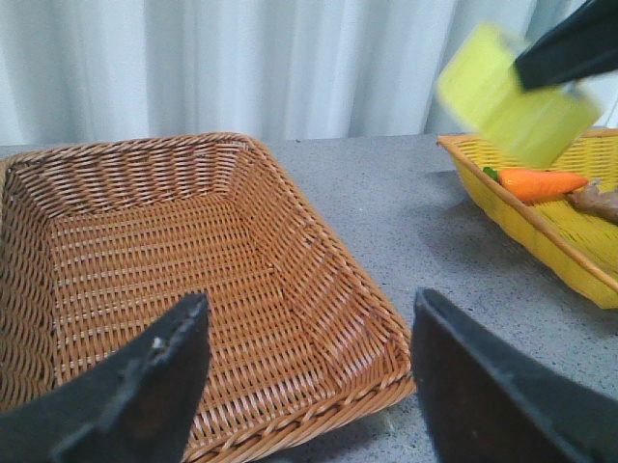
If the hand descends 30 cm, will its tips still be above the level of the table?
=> no
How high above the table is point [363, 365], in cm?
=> Its height is 3.5 cm.
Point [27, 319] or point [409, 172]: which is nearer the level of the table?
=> Point [409, 172] is lower.
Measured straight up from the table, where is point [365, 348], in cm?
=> Its height is 4.1 cm.
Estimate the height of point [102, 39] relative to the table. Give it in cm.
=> Its height is 10.9 cm.
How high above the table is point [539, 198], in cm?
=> It's 2.1 cm up.
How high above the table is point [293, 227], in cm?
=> Its height is 4.7 cm.
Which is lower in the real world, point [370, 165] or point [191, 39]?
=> It's point [370, 165].
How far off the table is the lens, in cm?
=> The camera is at 27.7 cm.
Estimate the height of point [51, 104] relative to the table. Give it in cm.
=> Its height is 3.1 cm.
